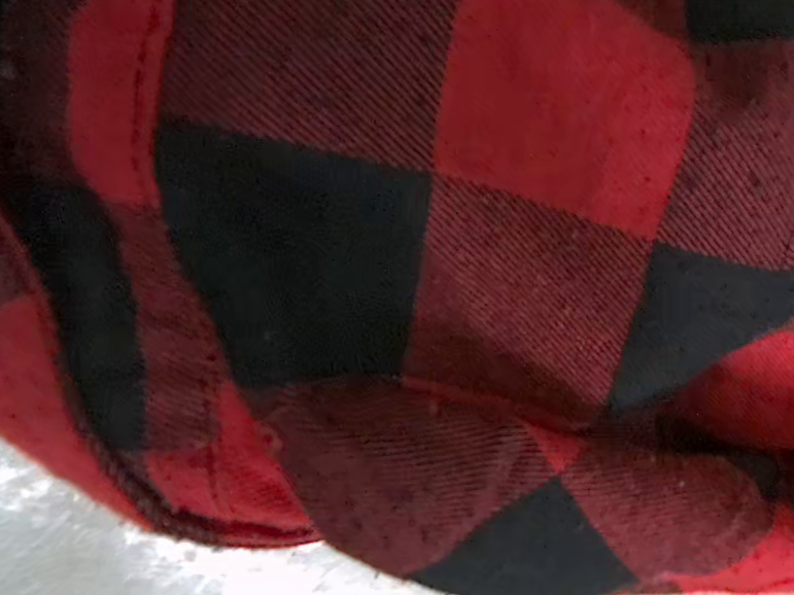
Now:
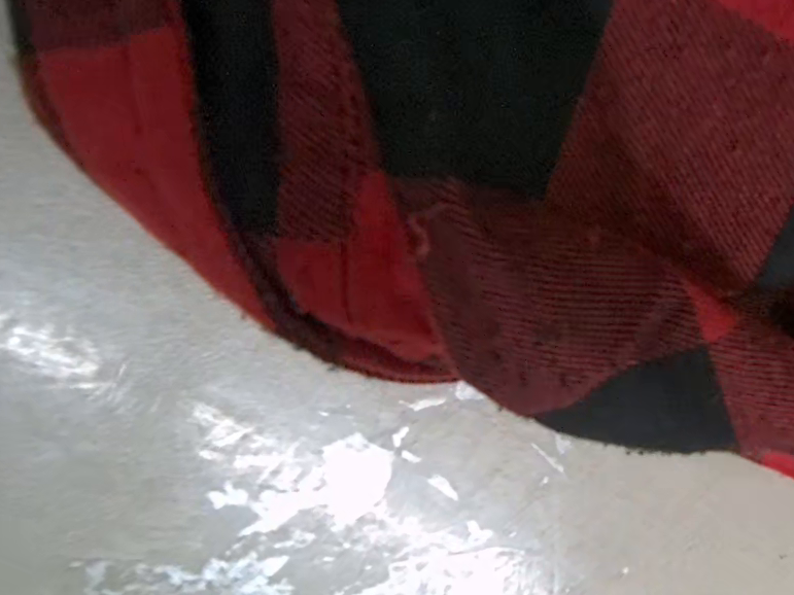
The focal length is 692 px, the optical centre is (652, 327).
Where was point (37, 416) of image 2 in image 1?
out of view
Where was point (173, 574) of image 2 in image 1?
out of view
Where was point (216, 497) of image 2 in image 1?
out of view
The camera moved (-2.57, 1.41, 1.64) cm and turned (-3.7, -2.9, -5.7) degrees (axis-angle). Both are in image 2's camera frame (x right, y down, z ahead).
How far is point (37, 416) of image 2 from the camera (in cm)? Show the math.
In image 1: out of view, so can't triangulate
Depth by eye ≈ 12.8 cm
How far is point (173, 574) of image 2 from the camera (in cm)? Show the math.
In image 1: out of view, so can't triangulate
Depth by eye ≈ 14.8 cm
